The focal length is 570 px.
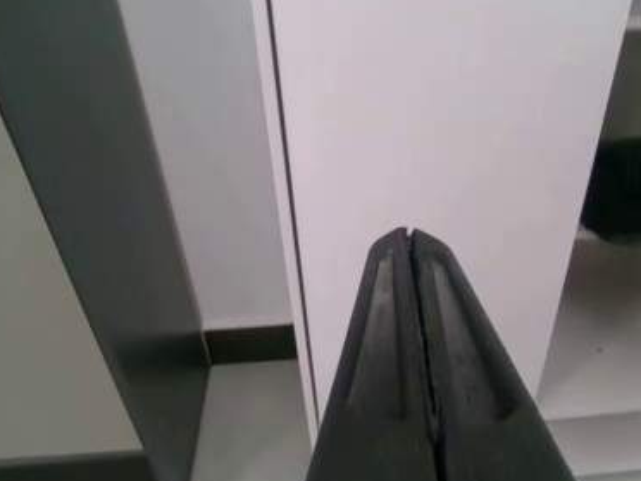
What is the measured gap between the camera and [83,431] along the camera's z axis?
0.553 meters

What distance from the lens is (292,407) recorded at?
29.95 inches

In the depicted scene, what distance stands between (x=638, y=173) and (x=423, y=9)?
33.1 cm

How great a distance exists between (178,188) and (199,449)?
331 millimetres

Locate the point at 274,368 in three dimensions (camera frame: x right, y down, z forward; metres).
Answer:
(-0.065, 0.186, 0.820)

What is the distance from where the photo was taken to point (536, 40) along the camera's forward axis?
0.352 metres

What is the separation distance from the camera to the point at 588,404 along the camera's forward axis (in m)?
0.567

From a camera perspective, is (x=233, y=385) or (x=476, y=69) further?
(x=233, y=385)

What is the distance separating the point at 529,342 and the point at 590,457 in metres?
0.234

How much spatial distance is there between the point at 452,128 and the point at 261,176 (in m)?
0.340

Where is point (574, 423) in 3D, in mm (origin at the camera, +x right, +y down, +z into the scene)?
(304, 218, 638)

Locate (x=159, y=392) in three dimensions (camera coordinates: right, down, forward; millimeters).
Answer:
(-170, 162, 607)

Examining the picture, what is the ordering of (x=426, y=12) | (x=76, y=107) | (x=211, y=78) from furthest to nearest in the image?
(x=211, y=78), (x=76, y=107), (x=426, y=12)

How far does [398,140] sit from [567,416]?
0.370m

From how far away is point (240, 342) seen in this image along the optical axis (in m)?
0.816

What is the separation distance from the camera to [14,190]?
1.350 ft

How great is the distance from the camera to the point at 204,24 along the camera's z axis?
0.594 metres

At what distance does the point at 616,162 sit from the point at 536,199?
0.667ft

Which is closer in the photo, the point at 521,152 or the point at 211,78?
the point at 521,152

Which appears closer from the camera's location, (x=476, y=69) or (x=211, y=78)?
(x=476, y=69)

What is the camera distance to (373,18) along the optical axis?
13.62 inches

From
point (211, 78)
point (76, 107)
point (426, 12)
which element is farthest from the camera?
point (211, 78)

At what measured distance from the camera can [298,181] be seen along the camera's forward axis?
408 mm
